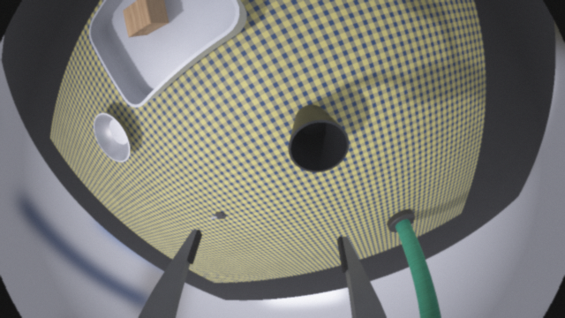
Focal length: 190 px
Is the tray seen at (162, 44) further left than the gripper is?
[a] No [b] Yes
b

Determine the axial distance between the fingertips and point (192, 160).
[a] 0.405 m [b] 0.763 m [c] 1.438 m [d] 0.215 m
d

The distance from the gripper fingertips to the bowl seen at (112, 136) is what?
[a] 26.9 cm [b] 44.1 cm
b

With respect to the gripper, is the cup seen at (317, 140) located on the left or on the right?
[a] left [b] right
b

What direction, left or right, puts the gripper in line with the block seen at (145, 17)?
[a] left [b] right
a

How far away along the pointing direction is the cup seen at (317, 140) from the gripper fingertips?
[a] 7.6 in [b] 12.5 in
a

